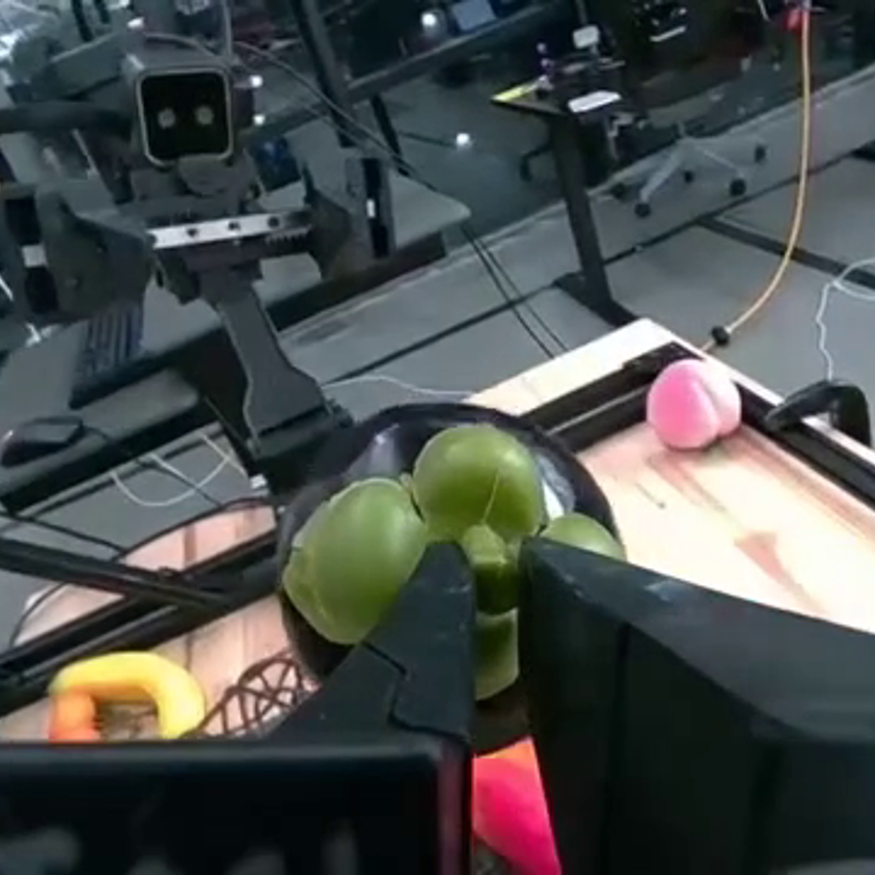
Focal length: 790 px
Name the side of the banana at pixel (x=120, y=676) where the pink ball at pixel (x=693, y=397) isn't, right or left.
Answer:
left
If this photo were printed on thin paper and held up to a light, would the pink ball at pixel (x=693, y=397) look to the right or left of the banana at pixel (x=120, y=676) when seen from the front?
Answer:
right
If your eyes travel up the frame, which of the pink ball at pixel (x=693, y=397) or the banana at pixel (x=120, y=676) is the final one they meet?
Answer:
the pink ball
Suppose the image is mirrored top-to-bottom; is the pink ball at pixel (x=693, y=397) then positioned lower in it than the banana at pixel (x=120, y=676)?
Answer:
yes
